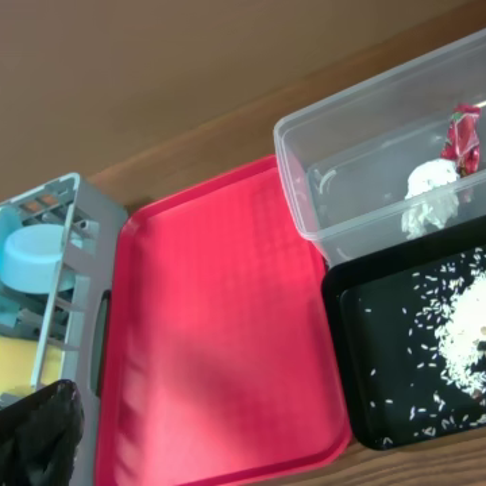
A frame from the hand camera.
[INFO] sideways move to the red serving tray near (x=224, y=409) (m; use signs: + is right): -0.074
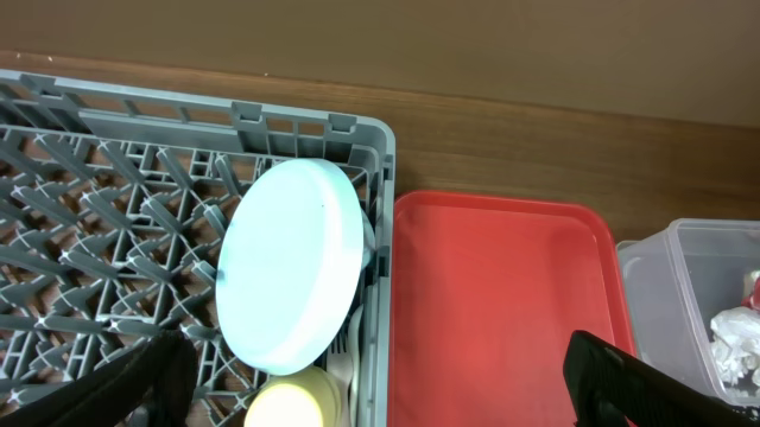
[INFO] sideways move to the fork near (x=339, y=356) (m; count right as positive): -0.040
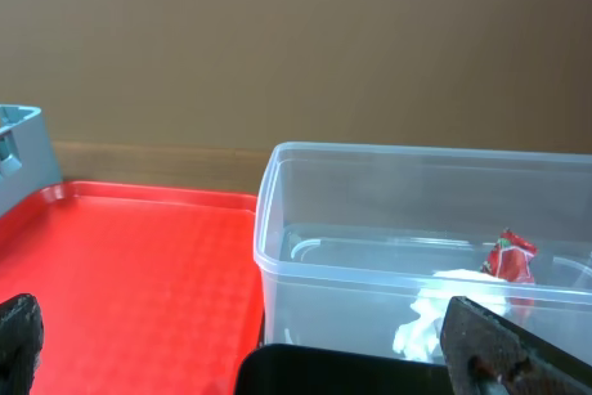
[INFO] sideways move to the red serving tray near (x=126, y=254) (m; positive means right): -0.116
